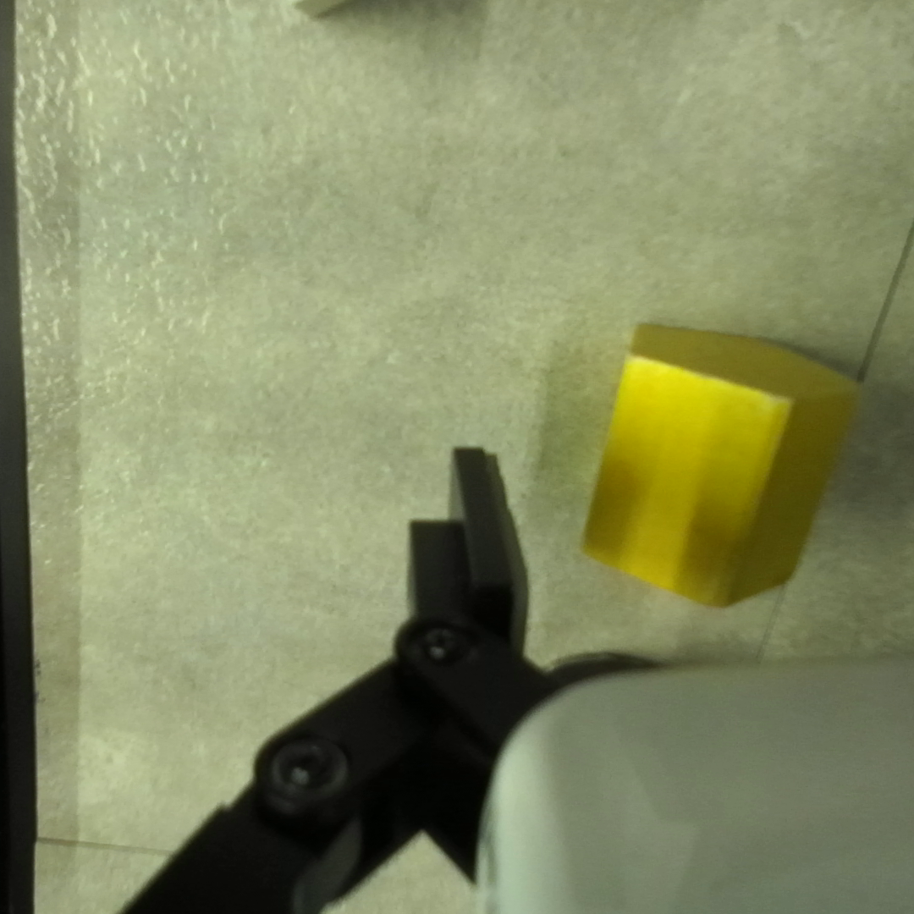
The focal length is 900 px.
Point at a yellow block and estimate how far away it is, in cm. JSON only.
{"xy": [730, 420], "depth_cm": 15.0}
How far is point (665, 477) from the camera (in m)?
0.158
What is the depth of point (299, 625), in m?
0.210
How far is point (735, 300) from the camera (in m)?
0.178
